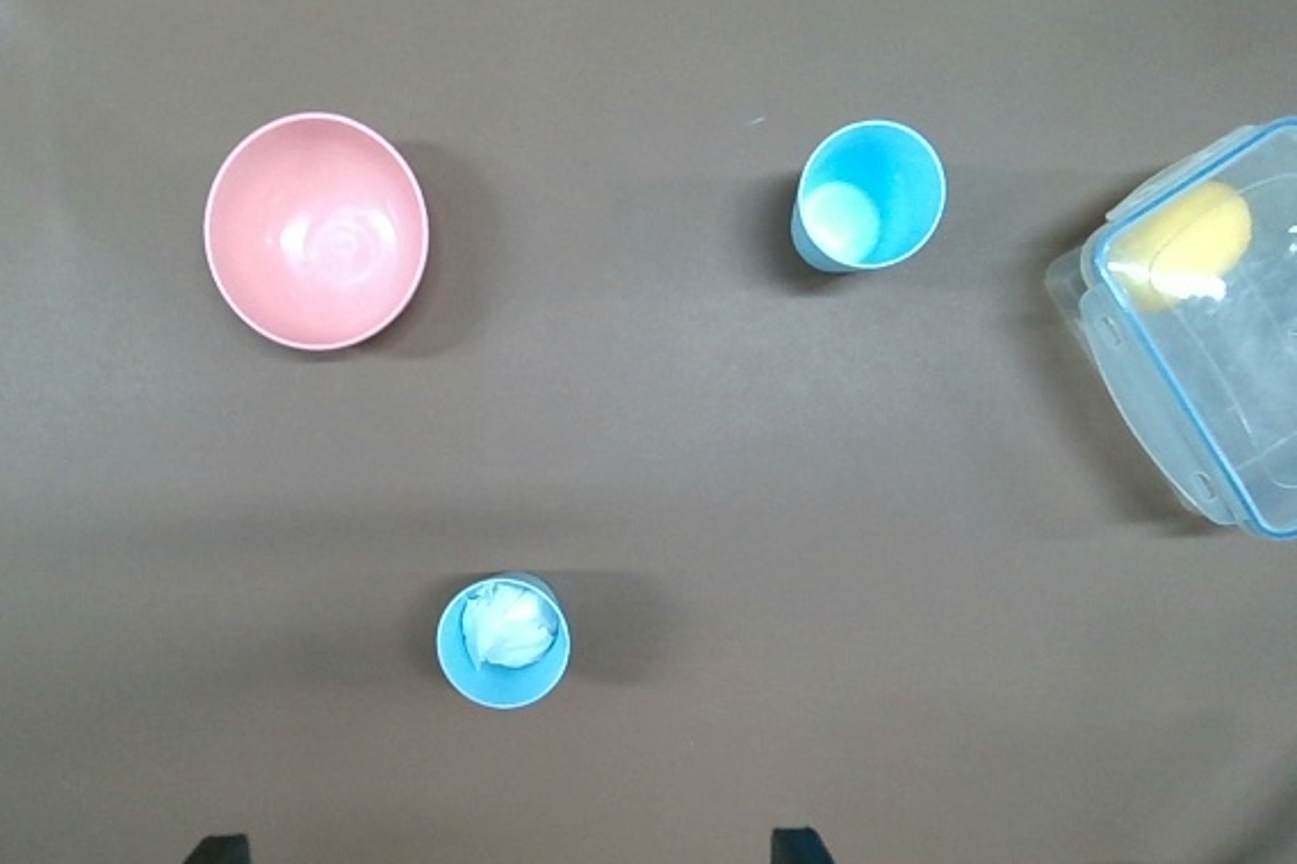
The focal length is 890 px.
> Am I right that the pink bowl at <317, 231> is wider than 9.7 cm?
yes
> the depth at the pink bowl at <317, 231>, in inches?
Roughly 21.8 in.
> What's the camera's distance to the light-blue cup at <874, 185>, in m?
0.523 m or so.
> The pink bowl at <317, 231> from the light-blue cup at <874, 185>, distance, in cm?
Somewhere around 34.2 cm.
